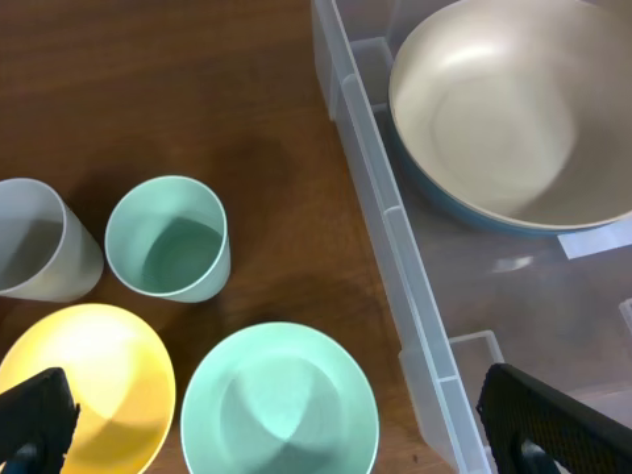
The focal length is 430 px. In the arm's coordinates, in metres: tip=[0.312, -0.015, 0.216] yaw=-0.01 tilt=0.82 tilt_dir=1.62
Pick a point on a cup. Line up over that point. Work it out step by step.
Cup: at (167, 249)
Spot straight below the gripper: (295, 395)
Error right in the picture ≈ -0.101 m
Error up in the picture ≈ 0.107 m
Picture right, in the arm's axes = (cos(yaw), sin(yaw)) = (cos(-0.01), sin(-0.01)) = (1.000, -0.010)
Picture up, in the arm's axes = (-sin(yaw), cos(yaw)) = (0.010, 1.000)
Move = error right × picture right + error up × picture up = -0.101 × (1.000, -0.010) + 0.107 × (0.010, 1.000) = (-0.100, 0.108) m
Target = tip + move = (0.312, -0.015) + (-0.100, 0.108) = (0.212, 0.093) m
Length of the move = √((-0.100)² + 0.108²) = 0.147 m
Lined up already (within 0.02 m)? 0.147 ≥ 0.02, so no
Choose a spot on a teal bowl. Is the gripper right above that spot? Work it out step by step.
Teal bowl: at (278, 412)
Spot straight below the gripper: (295, 395)
Error right in the picture ≈ -0.012 m
Error up in the picture ≈ -0.012 m
Picture right, in the arm's axes = (cos(yaw), sin(yaw)) = (cos(-0.01), sin(-0.01)) = (1.000, -0.010)
Picture up, in the arm's axes = (-sin(yaw), cos(yaw)) = (0.010, 1.000)
Move = error right × picture right + error up × picture up = -0.012 × (1.000, -0.010) + (-0.012) × (0.010, 1.000) = (-0.012, -0.012) m
Target = tip + move = (0.312, -0.015) + (-0.012, -0.012) = (0.300, -0.027) m
Length of the move = √((-0.012)² + (-0.012)²) = 0.017 m
Lined up (within 0.02 m)? 0.017 < 0.02, so yes
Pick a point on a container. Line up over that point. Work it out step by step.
Container: at (474, 282)
Spot straight below the gripper: (295, 395)
Error right in the picture ≈ 0.137 m
Error up in the picture ≈ 0.083 m
Picture right, in the arm's axes = (cos(yaw), sin(yaw)) = (cos(-0.01), sin(-0.01)) = (1.000, -0.010)
Picture up, in the arm's axes = (-sin(yaw), cos(yaw)) = (0.010, 1.000)
Move = error right × picture right + error up × picture up = 0.137 × (1.000, -0.010) + 0.083 × (0.010, 1.000) = (0.138, 0.082) m
Target = tip + move = (0.312, -0.015) + (0.138, 0.082) = (0.450, 0.067) m
Length of the move = √(0.138² + 0.082²) = 0.161 m
Lined up already (within 0.02 m)? 0.161 ≥ 0.02, so no
